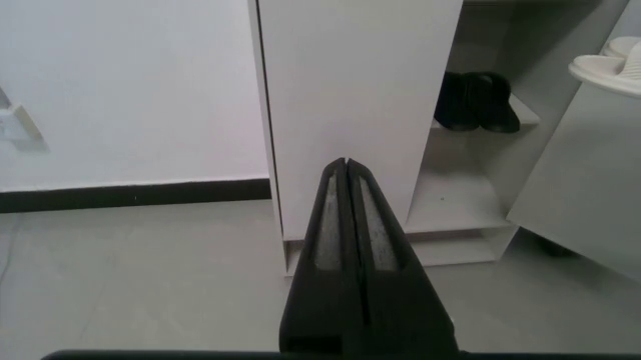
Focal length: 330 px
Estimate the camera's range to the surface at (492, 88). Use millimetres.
568

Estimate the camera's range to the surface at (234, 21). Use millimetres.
562

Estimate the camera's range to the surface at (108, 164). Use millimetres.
733

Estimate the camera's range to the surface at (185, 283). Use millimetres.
667

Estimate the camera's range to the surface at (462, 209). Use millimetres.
650

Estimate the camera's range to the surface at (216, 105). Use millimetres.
663

